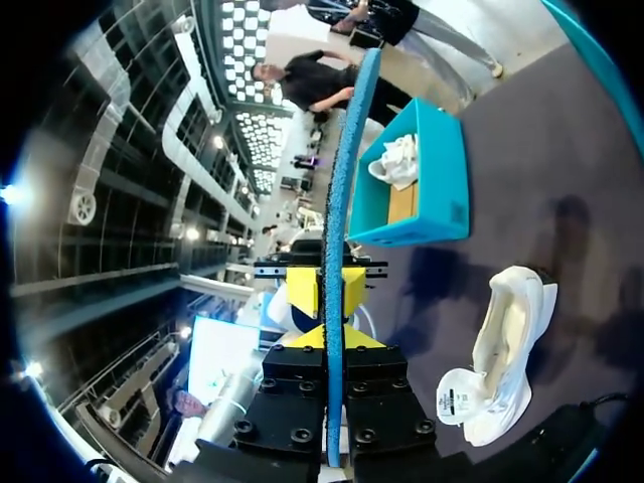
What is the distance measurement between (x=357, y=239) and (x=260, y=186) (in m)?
7.530

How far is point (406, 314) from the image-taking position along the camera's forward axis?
1.763 ft

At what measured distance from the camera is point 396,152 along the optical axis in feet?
1.656

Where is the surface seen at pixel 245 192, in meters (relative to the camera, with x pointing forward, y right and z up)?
(7.124, -3.358, 2.018)

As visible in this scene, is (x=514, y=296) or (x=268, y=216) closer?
(x=514, y=296)

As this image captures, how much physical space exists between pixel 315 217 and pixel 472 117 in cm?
245.2

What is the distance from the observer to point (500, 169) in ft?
0.966

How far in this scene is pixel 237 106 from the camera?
17.856 ft

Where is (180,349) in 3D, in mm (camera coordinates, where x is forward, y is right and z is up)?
(4786, -4929, -3239)

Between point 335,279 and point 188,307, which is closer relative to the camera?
point 335,279

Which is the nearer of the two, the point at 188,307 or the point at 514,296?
the point at 514,296

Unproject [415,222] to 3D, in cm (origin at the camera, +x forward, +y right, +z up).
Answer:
(35.4, 13.9, 4.3)

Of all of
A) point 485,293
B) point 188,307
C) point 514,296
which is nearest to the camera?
point 514,296

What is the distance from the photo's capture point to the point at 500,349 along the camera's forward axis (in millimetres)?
221

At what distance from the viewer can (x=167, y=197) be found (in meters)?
4.209

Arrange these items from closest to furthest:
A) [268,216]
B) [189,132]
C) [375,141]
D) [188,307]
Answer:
1. [375,141]
2. [189,132]
3. [188,307]
4. [268,216]

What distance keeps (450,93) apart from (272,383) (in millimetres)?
2279

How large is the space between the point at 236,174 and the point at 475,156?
8.054 meters

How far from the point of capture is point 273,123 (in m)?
6.173

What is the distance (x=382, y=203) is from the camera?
72.3cm

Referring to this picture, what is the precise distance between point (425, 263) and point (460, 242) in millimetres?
127

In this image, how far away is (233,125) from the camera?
5.999 meters

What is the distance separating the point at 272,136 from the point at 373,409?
311.87 inches
